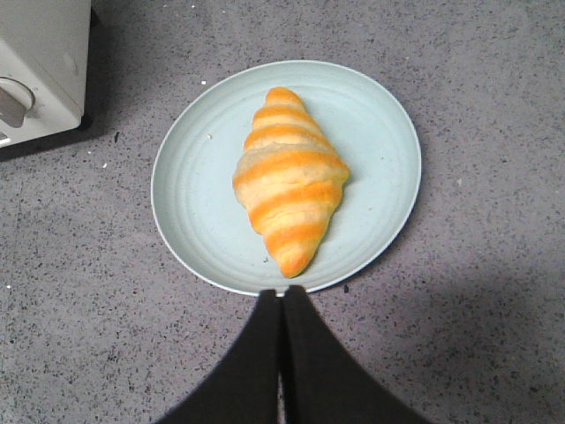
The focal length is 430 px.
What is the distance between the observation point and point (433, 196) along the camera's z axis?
1.031ft

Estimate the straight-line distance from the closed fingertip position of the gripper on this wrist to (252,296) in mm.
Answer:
192

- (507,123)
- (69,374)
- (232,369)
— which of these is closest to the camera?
(232,369)

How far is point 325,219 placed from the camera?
0.296 meters

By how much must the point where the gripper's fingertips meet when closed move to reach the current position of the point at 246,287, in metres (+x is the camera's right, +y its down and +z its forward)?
(-0.027, 0.025, 0.175)

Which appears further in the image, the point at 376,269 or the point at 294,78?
the point at 294,78

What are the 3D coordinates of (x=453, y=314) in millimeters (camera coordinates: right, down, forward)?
(106, 70, 275)

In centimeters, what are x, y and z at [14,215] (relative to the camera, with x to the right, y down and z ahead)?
(-23.4, 1.1, 37.7)

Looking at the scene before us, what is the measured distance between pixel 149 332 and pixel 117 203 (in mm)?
116

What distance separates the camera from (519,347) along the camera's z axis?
10.22 inches

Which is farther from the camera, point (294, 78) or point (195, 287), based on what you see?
point (294, 78)

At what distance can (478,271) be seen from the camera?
0.284 m

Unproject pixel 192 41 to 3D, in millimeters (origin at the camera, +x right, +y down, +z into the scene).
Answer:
(-94, -164, 440)

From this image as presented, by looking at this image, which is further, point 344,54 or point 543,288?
point 344,54

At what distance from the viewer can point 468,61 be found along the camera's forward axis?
14.33 inches

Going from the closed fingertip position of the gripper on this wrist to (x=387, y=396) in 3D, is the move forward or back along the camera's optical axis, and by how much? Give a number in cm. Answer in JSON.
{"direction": "back", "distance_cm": 5.0}

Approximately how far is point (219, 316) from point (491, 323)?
17.6 centimetres

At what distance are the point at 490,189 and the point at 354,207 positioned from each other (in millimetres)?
96

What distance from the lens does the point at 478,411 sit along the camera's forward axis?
0.249 meters

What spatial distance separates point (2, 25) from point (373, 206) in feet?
0.927

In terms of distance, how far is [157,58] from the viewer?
436 mm

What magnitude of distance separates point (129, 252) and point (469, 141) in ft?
0.902

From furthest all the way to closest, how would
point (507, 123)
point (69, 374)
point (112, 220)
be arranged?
point (112, 220) → point (507, 123) → point (69, 374)

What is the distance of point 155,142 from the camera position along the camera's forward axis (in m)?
0.386

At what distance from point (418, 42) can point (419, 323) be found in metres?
0.245

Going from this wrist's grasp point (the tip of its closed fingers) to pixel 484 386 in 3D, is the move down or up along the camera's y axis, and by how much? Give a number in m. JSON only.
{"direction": "down", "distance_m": 0.075}

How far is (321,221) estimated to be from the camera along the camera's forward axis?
29.3cm
